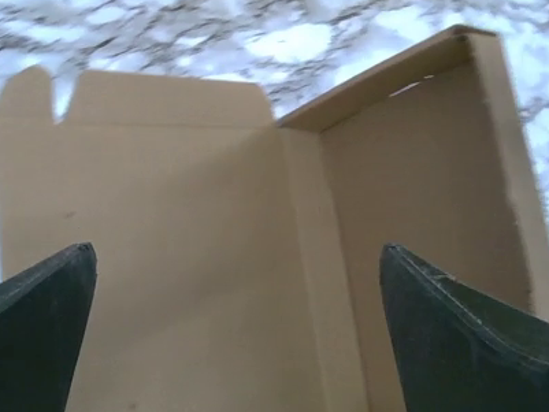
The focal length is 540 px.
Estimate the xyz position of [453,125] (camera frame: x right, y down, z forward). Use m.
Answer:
(0.084, -0.038, 0.254)

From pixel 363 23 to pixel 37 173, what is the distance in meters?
0.257

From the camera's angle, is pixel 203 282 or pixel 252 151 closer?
pixel 203 282

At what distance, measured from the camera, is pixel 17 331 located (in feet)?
0.335

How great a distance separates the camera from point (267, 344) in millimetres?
294

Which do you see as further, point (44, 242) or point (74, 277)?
point (44, 242)

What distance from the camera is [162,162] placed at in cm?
28.0

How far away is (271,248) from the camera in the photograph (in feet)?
1.009

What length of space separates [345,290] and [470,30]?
0.553ft

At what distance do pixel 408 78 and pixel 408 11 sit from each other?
187mm

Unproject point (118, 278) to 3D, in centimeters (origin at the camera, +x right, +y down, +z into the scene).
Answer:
(-7.5, 3.5, 25.6)

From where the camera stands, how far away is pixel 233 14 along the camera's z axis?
1.070ft

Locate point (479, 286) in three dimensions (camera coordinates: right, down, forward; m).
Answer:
(0.093, 0.036, 0.246)

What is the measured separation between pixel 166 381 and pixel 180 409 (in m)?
0.016

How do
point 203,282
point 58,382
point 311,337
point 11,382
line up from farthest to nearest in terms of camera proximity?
1. point 311,337
2. point 203,282
3. point 58,382
4. point 11,382

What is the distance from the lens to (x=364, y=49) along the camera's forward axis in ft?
1.263

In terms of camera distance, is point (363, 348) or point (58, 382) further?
point (363, 348)

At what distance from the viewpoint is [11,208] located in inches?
9.26

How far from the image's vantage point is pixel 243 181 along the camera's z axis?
12.03 inches

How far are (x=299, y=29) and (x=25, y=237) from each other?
21.8cm

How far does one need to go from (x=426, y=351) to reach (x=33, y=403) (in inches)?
3.24

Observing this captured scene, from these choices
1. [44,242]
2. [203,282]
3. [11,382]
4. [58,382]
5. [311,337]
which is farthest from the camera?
[311,337]

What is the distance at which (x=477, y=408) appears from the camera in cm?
8.8
